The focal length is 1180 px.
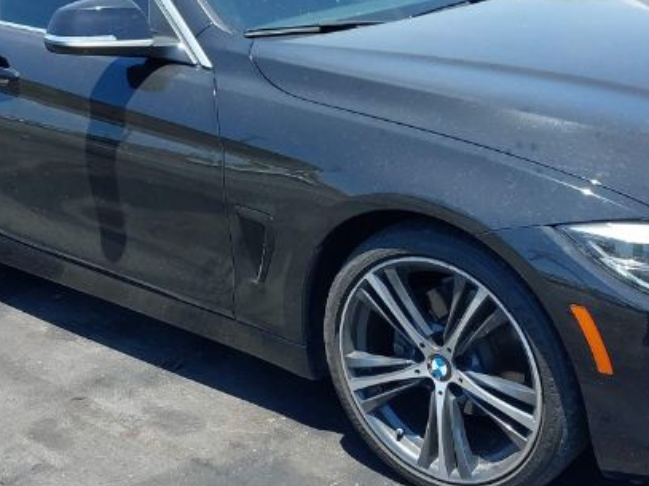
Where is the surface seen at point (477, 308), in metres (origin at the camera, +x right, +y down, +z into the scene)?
(0.39, 0.17, 3.00)

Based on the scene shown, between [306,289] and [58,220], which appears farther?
[58,220]

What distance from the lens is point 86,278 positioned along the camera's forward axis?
4.09m

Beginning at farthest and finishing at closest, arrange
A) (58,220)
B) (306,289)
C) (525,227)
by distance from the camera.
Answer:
(58,220), (306,289), (525,227)

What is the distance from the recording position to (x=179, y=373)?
4143 millimetres

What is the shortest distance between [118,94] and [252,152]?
23.7 inches

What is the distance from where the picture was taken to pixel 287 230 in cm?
332

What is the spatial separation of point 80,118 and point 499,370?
165cm

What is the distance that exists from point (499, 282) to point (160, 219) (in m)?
1.26

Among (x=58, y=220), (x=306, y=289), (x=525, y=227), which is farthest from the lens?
(x=58, y=220)

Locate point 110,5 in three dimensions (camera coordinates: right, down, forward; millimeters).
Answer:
(-641, -714, 3548)

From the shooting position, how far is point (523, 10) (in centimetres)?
383

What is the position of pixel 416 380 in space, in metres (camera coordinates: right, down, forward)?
(0.25, 0.37, 3.23)

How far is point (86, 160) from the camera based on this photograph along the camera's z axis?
3.86 metres

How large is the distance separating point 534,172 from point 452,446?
82 centimetres

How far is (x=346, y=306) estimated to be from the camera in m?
3.27

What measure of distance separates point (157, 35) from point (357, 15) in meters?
0.63

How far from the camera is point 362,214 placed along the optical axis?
124 inches

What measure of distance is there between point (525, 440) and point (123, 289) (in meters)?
1.56

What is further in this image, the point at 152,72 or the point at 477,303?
the point at 152,72

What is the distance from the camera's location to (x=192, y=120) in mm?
3515

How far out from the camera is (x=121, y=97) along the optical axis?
371cm

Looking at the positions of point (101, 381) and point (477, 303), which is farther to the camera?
point (101, 381)
